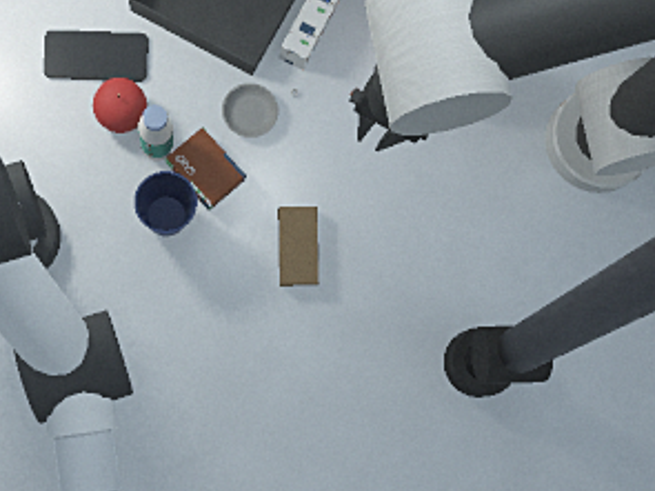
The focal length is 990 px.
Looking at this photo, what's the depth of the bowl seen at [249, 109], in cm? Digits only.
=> 136
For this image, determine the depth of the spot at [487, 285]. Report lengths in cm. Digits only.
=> 137
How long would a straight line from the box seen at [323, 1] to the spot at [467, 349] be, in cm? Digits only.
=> 50
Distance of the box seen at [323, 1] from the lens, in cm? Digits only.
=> 137
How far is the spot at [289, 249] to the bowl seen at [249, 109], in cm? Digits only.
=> 20
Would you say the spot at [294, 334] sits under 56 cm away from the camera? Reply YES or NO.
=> NO.
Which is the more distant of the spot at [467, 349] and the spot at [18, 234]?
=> spot at [467, 349]
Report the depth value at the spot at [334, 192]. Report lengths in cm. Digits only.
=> 136
